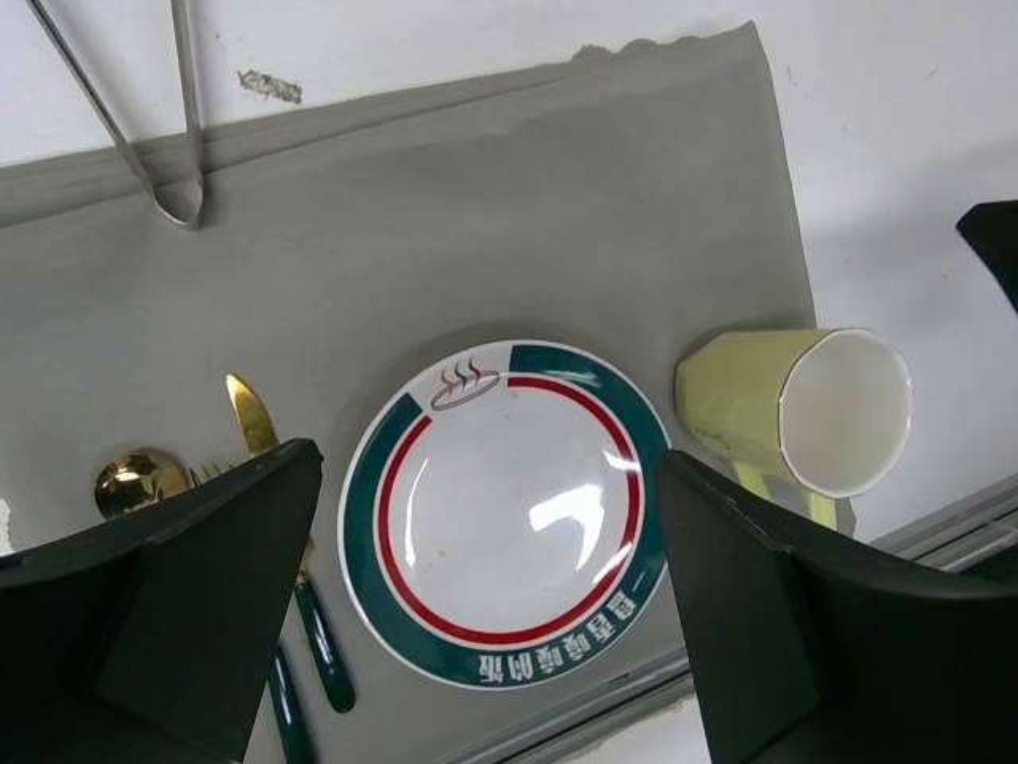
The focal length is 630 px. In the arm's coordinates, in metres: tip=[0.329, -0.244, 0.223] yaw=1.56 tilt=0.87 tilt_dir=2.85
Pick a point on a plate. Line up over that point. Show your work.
Plate: at (503, 548)
Where the gripper would land: (389, 400)
Offset right in the picture ~ 0.068 m
Offset up in the picture ~ -0.089 m
Picture right, in the arm's axes = (cos(yaw), sin(yaw)) = (cos(1.56), sin(1.56)) = (0.011, 1.000)
Picture up, in the arm's axes = (-sin(yaw), cos(yaw)) = (-1.000, 0.011)
Move = offset right * picture right + offset up * picture up = 0.068 * (0.011, 1.000) + (-0.089) * (-1.000, 0.011) = (0.090, 0.067) m
New position = tip + move = (0.329, -0.244) + (0.090, 0.067) = (0.419, -0.177) m
Length of the move = sqrt(0.090**2 + 0.067**2) = 0.112 m
Lined up before the move (within 0.02 m)? 0.112 >= 0.02, so no
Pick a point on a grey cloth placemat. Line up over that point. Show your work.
Grey cloth placemat: at (598, 206)
Where the gripper would land: (389, 400)
Offset right in the picture ~ 0.123 m
Offset up in the picture ~ 0.110 m
Picture right, in the arm's axes = (cos(yaw), sin(yaw)) = (cos(1.56), sin(1.56)) = (0.011, 1.000)
Picture up, in the arm's axes = (-sin(yaw), cos(yaw)) = (-1.000, 0.011)
Move = offset right * picture right + offset up * picture up = 0.123 * (0.011, 1.000) + 0.110 * (-1.000, 0.011) = (-0.109, 0.124) m
New position = tip + move = (0.329, -0.244) + (-0.109, 0.124) = (0.220, -0.120) m
Length of the move = sqrt((-0.109)**2 + 0.124**2) = 0.165 m
Lined up before the move (within 0.02 m)? 0.165 >= 0.02, so no
